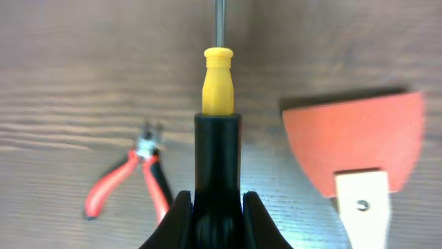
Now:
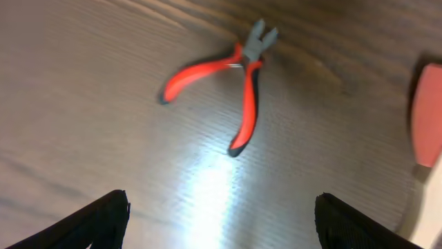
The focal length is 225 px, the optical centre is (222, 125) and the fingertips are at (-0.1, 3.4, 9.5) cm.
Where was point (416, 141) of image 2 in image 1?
[310, 177]
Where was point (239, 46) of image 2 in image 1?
[132, 150]
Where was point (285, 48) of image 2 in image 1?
[174, 136]
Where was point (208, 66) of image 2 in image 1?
[116, 172]
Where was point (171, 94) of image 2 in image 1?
[94, 207]
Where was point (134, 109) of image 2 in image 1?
[70, 231]
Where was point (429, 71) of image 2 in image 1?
[287, 115]
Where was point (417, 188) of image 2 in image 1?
[338, 220]
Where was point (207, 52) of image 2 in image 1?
[114, 161]
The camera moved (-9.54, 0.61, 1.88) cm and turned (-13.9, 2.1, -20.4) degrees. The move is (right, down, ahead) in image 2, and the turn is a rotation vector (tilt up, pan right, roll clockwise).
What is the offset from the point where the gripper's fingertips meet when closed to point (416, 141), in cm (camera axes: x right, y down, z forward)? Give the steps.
Same point in image 1: (310, 177)
Lens distortion: small
With the camera's turn undone = (310, 177) rotated by (13.9, -2.1, 20.4) degrees = (284, 147)
Shift in x = 284 - 416 = -132 px
Pixels from centre = 284 - 222 = 62 px
Depth = (focal length * move right - pixels from centre * move ahead) / shift = (225 * (-9.54) - 62 * 1.88) / (-132) = (-2146.5 - 116.56) / (-132) = -2263.06 / (-132) = 17.1 cm
Right of the camera: about 14.9 cm
Down from the camera: about 1.3 cm
From the fingertips = (right, down, depth) - fingertips = (14.9, 1.3, 17.1) - (-0.1, 3.4, 9.5) = (15.0, -2.1, 7.6) cm
Would closing now pinch that exact spot? no
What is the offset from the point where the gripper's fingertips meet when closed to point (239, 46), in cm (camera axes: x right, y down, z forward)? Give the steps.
Same point in image 1: (132, 150)
Lens distortion: small
With the camera's turn undone = (132, 150) rotated by (13.9, -2.1, 20.4) degrees = (127, 60)
Shift in x = 127 - 239 = -112 px
Pixels from centre = 127 - 222 = -95 px
Depth = (focal length * move right - pixels from centre * move ahead) / shift = (225 * (-9.54) - (-95) * 1.88) / (-112) = (-2146.5 - (-178.6)) / (-112) = -1967.9 / (-112) = 17.6 cm
Right of the camera = (x - centre x) * depth / focal length = (239 - 222) * 17.6 / 225 = 1.3 cm
Down from the camera = (y - centre y) * depth / focal length = (46 - 125) * 17.6 / 225 = -6.2 cm
From the fingertips = (right, down, depth) - fingertips = (1.3, -6.2, 17.6) - (-0.1, 3.4, 9.5) = (1.4, -9.6, 8.1) cm
Would closing now pinch that exact spot? no
